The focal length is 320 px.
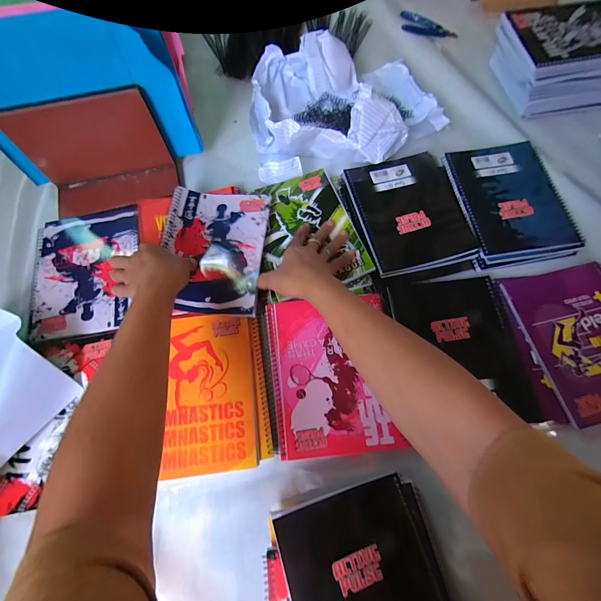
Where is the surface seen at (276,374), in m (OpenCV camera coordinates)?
(-0.031, 0.097, 0.416)

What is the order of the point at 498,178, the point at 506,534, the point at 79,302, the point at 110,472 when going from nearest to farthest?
the point at 506,534 → the point at 110,472 → the point at 79,302 → the point at 498,178

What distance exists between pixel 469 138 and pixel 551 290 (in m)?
0.30

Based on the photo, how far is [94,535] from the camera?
0.20 metres

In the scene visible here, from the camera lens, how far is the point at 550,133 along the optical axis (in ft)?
1.97

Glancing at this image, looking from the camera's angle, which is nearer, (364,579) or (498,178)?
(364,579)

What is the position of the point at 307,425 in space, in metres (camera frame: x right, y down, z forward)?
(0.009, 0.153, 0.387)

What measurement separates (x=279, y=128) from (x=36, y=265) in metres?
0.42

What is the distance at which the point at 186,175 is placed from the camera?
1.796ft

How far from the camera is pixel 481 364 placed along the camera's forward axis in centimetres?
40.8

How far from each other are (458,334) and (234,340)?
30.1 centimetres

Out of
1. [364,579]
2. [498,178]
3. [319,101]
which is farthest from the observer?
[319,101]

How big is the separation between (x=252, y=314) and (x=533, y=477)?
317mm

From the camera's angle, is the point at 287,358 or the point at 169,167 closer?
the point at 287,358

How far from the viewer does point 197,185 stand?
0.54m

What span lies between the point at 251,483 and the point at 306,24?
33.96 inches

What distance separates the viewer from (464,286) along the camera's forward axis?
1.481 feet

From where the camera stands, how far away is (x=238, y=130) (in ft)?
1.92

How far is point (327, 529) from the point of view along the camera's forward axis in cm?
33.6

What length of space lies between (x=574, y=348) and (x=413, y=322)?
205 mm

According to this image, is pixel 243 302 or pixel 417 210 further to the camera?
pixel 417 210

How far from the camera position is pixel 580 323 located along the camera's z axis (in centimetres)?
42.5

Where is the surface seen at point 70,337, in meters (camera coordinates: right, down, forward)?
(-0.315, 0.051, 0.432)
